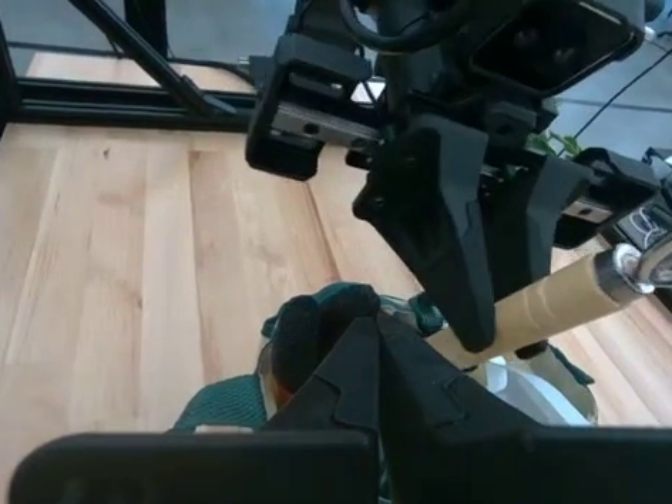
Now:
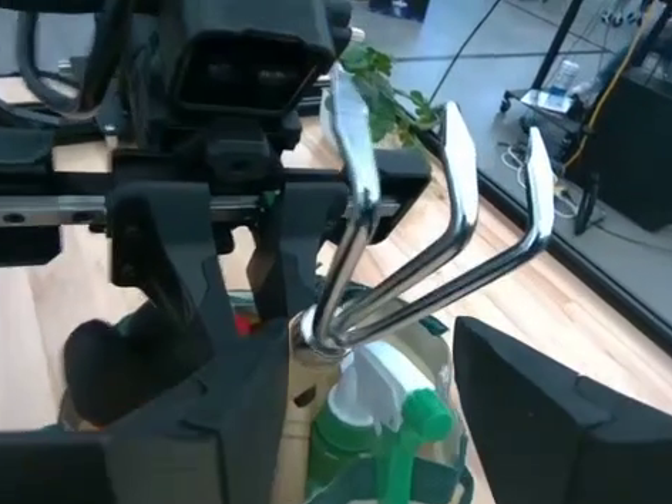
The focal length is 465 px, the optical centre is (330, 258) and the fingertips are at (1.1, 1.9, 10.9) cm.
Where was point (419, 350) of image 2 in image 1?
[563, 392]
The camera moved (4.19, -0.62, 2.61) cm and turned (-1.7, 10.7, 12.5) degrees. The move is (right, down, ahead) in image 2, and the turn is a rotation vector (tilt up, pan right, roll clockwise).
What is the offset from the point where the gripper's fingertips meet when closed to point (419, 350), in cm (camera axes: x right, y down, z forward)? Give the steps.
In image 1: (563, 392)
Lens distortion: small
Corrected for the turn = (563, 392) rotated by (1.7, -10.7, -12.5) degrees = (482, 328)
Shift in x = 482 - 419 = 63 px
Pixels from centre = 482 - 330 = 152 px
Depth = (focal length * move right - pixels from centre * move ahead) / shift = (465 * 4.19 - 152 * 2.61) / 63 = (1948.35 - 396.72) / 63 = 1551.63 / 63 = 24.6 cm
Right of the camera = (x - centre x) * depth / focal length = (419 - 330) * 24.6 / 465 = 4.7 cm
Down from the camera = (y - centre y) * depth / focal length = (350 - 258) * 24.6 / 465 = 4.9 cm
Offset = (right, down, depth) - fingertips = (4.7, 4.9, 24.6) - (1.1, 1.9, 10.9) = (3.6, 3.0, 13.7) cm
Between the fingers? no
